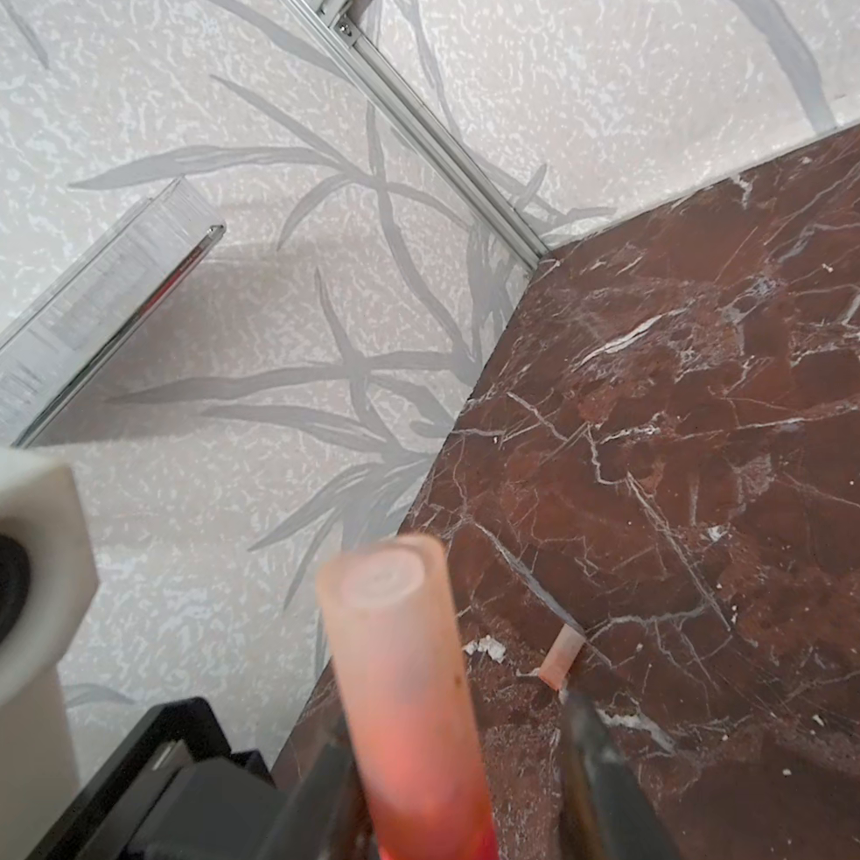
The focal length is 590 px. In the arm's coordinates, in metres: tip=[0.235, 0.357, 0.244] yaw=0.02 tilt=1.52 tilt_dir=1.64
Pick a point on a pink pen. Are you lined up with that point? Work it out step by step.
Pink pen: at (433, 841)
Spot straight below the gripper: below the picture
Gap right in the picture ≈ 0.008 m
Gap up in the picture ≈ -0.022 m, ignoring height (the point only appears above the landing spot because of the viewpoint)
Picture right, in the arm's axes = (cos(yaw), sin(yaw)) = (cos(0.02), sin(0.02)) = (1.000, 0.020)
Picture up, in the arm's axes = (-sin(yaw), cos(yaw)) = (-0.020, 1.000)
Move = gap right × picture right + gap up × picture up = 0.008 × (1.000, 0.020) + (-0.022) × (-0.020, 1.000) = (0.008, -0.022) m
Goal = tip + move = (0.235, 0.357) + (0.008, -0.022) = (0.243, 0.335) m
Distance to move = √(0.008² + (-0.022)²) = 0.023 m
Lined up (within 0.02 m)? 0.023 ≥ 0.02, so no
